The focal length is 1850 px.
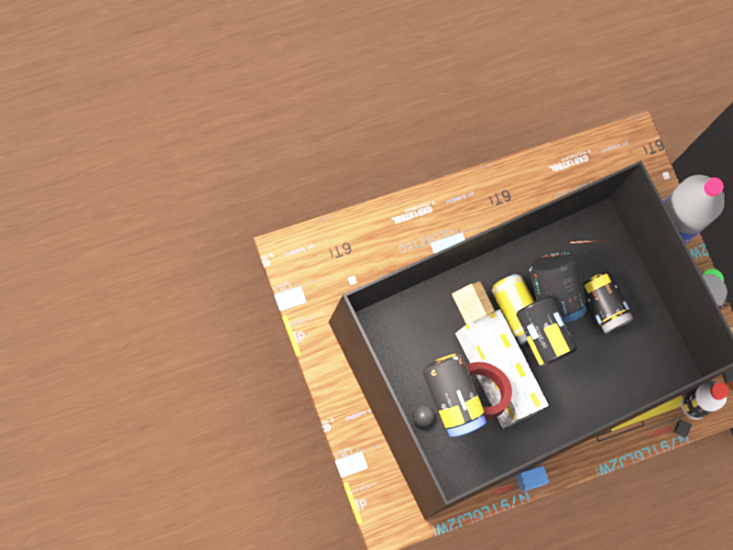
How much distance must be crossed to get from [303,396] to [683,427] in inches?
45.68

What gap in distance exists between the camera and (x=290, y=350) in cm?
433.1

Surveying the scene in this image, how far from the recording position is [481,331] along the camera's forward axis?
3337mm

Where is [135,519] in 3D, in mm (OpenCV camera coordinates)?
(-524, 553, 4188)

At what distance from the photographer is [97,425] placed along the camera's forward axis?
4227 millimetres

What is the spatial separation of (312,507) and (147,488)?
0.38 metres

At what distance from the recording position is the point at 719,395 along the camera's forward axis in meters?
3.30

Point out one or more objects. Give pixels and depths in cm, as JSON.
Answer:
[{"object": "jar", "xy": [513, 301], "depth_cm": 338.2}, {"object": "ball", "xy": [423, 416], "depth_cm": 332.6}]

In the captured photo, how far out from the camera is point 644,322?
3468 mm

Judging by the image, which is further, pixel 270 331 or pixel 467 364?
pixel 270 331

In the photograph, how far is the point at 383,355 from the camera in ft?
11.10

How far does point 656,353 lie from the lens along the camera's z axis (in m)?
3.46

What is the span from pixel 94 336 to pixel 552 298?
4.485 ft

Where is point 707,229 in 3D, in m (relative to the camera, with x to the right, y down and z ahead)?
(0.771, -0.102, 4.175)

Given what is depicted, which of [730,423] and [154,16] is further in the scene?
[154,16]

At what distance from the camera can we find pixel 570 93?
4585 millimetres

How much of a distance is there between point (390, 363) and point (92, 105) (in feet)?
4.48
